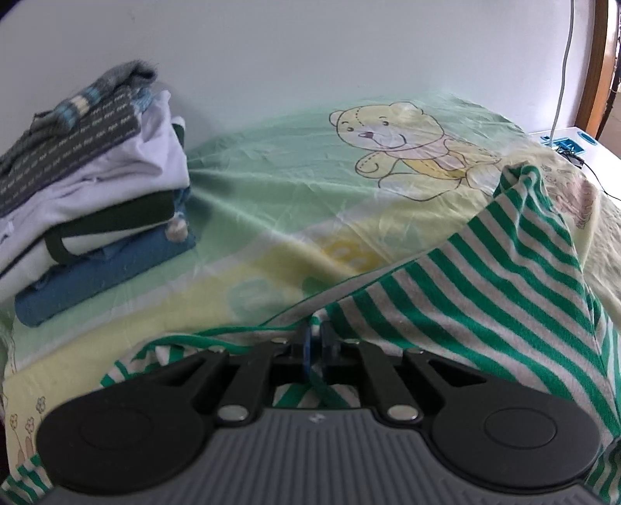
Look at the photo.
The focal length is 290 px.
Say which is nearer to the lens: pixel (184, 27) or pixel (115, 89).
pixel (115, 89)
Work out how far pixel (118, 350) is from the camera's viewpoint. [centimetres]
17.5
Which has the lower depth value, pixel (359, 106) or pixel (132, 328)?
pixel (132, 328)
nearer the camera? pixel (84, 280) or pixel (305, 97)
pixel (84, 280)
Quick check: how far is pixel (359, 106) from pixel (118, 350)? [centimetres]
42.4
Give me the direct distance from pixel (84, 280) to pixel (132, 328). [centimetres]
7.1
